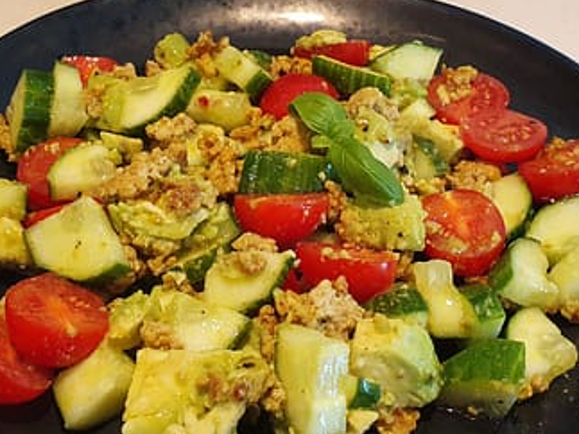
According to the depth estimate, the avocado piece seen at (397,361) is 411 millimeters from the camera.
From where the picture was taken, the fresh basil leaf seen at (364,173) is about 455 millimeters away.
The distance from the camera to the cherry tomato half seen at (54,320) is 418 millimeters.
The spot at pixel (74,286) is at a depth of 438 millimeters.
